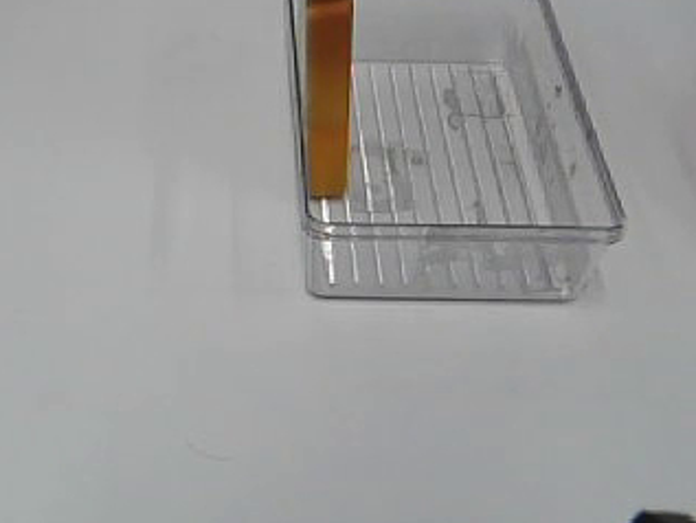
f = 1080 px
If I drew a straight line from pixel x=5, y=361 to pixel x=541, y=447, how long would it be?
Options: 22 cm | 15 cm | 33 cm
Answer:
22 cm
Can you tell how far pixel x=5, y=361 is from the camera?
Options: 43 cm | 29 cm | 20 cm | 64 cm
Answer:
43 cm
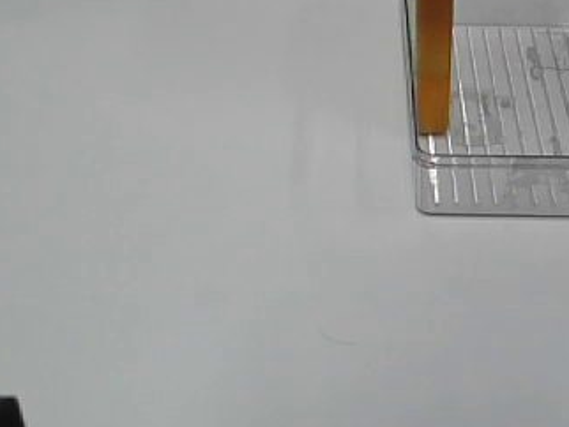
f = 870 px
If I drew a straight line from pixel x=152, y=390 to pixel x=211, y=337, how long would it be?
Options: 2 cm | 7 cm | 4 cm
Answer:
4 cm
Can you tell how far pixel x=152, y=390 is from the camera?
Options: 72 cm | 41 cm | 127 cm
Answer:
41 cm
